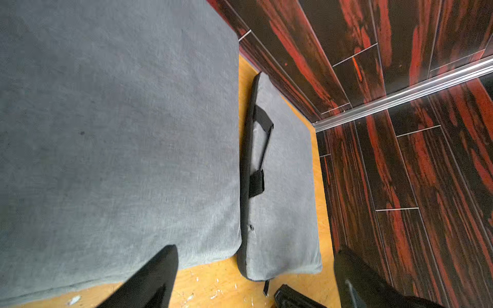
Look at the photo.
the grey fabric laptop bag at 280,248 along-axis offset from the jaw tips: 144 millimetres
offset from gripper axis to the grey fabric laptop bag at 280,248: 56 millimetres to the right, 197 millimetres down
